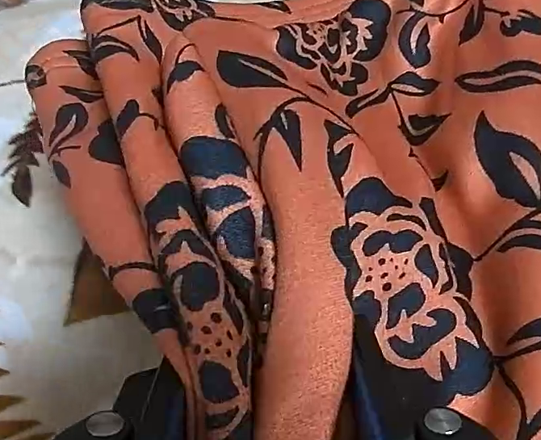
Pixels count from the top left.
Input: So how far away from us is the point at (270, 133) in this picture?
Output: 12.6 cm
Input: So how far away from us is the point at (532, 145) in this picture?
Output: 14.4 cm
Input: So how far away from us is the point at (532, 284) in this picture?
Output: 12.6 cm
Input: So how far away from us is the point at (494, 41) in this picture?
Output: 17.1 cm
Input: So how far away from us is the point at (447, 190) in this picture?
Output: 15.2 cm
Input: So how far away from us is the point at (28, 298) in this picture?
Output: 24.1 cm
